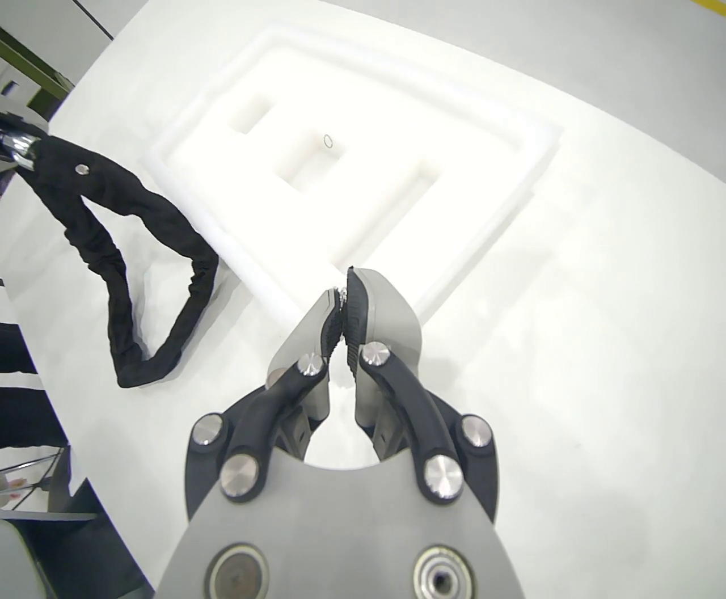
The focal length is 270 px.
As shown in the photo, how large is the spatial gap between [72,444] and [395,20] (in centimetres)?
160.9

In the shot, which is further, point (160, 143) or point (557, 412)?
point (160, 143)

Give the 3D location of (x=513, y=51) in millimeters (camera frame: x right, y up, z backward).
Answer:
(580, 854, -883)

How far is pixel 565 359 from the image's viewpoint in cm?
18.1

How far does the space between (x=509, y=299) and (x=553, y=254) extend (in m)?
0.05

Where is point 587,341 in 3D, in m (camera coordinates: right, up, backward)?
(0.165, -0.034, -0.179)

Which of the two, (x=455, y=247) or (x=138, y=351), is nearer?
(x=455, y=247)

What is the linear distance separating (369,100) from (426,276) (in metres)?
0.17

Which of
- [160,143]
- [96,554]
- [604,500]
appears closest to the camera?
[604,500]

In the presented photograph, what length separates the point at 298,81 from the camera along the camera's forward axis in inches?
10.36

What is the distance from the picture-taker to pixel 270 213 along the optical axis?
229 millimetres

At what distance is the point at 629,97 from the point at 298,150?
1145mm

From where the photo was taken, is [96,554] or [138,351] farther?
[96,554]

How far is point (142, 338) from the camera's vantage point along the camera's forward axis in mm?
289

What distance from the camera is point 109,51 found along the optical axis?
0.44m

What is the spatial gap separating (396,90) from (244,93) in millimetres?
162

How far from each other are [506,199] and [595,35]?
1293 mm

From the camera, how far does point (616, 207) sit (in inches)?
7.48

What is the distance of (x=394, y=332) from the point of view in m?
0.09

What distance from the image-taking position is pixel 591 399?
0.17 m

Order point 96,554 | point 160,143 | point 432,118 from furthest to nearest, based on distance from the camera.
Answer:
point 96,554 → point 160,143 → point 432,118

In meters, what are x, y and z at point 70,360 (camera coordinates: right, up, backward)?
(-0.349, -0.084, -0.326)

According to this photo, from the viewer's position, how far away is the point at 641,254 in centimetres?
17.9
